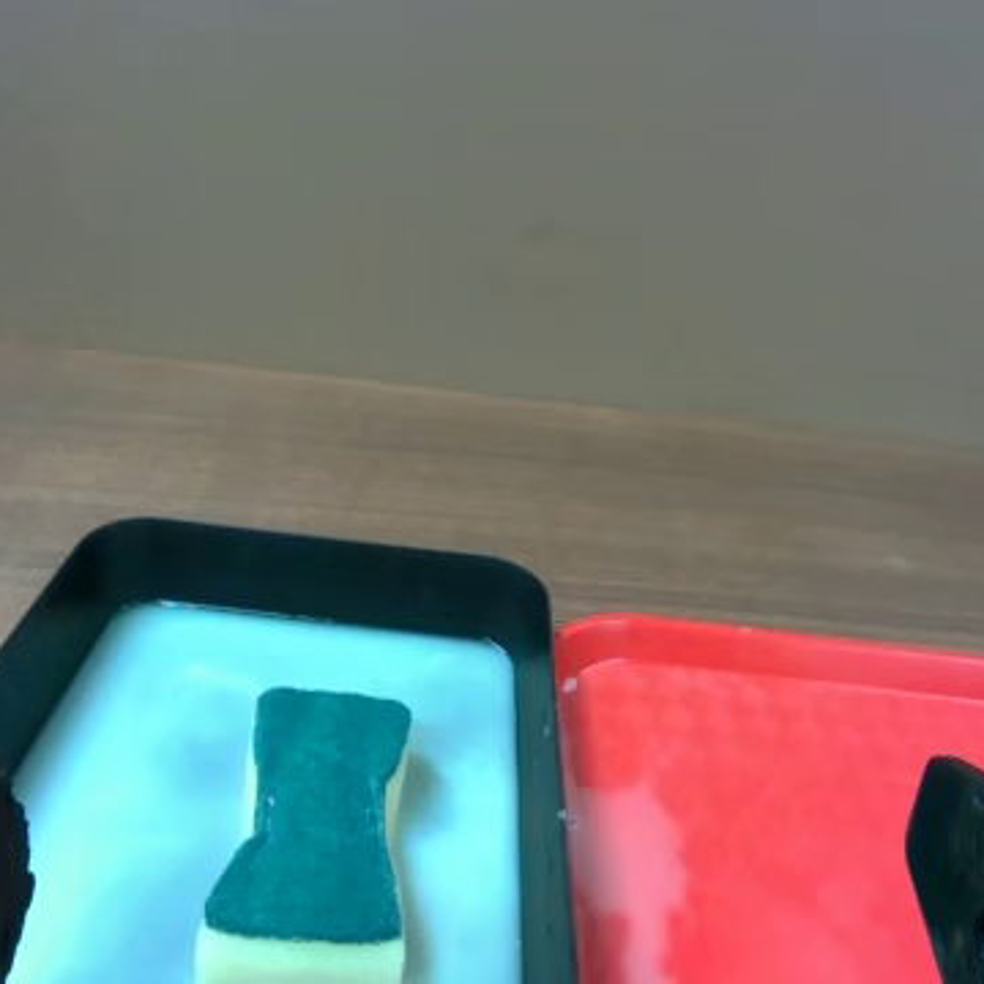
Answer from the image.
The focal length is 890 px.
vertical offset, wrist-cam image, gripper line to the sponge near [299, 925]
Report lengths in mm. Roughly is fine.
down: 129 millimeters
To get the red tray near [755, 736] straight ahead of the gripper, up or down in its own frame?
down
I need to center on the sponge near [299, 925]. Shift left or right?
left
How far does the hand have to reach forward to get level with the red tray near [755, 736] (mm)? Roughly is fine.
around 203 millimeters
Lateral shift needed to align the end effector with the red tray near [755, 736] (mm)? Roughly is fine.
right: 114 millimeters
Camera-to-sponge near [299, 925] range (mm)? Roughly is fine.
around 229 millimeters
